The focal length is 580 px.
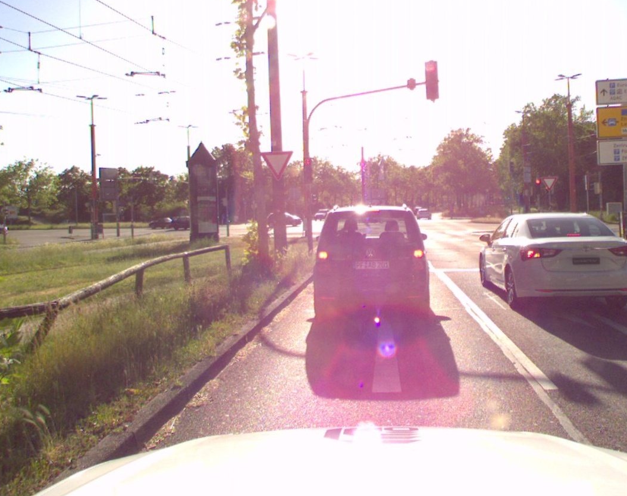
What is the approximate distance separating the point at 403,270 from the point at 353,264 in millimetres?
812

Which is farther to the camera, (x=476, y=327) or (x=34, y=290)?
(x=34, y=290)

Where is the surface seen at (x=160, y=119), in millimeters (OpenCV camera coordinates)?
(-5759, -4857, 22327)

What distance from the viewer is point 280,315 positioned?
8.72 metres

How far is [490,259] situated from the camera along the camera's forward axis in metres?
10.5

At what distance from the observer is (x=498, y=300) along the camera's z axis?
9.37 metres

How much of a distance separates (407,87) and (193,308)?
1133 cm

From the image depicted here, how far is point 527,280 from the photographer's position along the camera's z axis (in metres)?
8.15

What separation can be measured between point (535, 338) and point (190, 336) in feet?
12.8

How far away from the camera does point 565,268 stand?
26.2 ft

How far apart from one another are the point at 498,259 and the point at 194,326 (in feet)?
17.2

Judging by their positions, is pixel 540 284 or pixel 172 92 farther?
pixel 172 92

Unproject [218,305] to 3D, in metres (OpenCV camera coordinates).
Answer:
(-1.35, 0.81, 8.67)

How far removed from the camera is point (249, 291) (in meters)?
9.71

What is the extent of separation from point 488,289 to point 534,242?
3033 millimetres

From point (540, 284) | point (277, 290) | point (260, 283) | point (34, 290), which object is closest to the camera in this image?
point (540, 284)

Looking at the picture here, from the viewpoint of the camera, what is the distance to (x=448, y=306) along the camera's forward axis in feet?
29.7

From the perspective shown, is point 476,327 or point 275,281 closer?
point 476,327

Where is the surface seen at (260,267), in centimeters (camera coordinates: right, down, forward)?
(-105, 38, 1223)

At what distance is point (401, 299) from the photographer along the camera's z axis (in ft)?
26.5

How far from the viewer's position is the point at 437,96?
53.9 ft

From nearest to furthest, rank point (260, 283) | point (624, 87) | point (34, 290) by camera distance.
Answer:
1. point (260, 283)
2. point (34, 290)
3. point (624, 87)

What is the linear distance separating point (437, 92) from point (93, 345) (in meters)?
13.3
